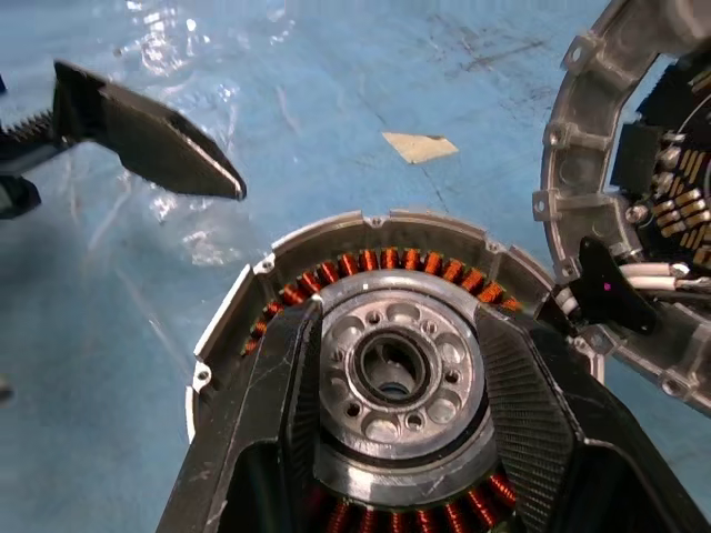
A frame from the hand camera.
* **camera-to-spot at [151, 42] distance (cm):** 28.7
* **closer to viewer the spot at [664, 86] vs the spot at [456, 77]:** spot at [664, 86]
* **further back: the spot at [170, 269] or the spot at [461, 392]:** spot at [170, 269]
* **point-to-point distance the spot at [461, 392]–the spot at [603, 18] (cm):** 8.3
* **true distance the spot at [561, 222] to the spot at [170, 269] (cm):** 13.5
